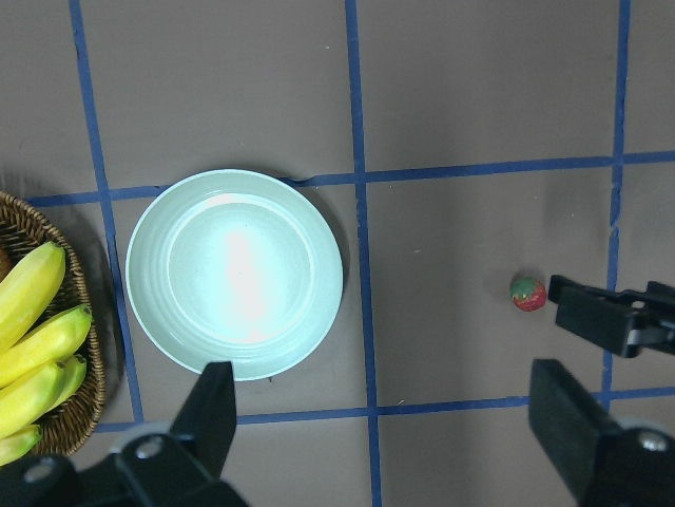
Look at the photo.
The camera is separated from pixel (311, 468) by 20.3in.
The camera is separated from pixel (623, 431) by 4.2in.
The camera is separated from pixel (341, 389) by 19.6in.
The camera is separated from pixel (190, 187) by 17.1in.
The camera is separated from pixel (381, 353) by 19.3in.
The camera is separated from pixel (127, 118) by 17.4in.
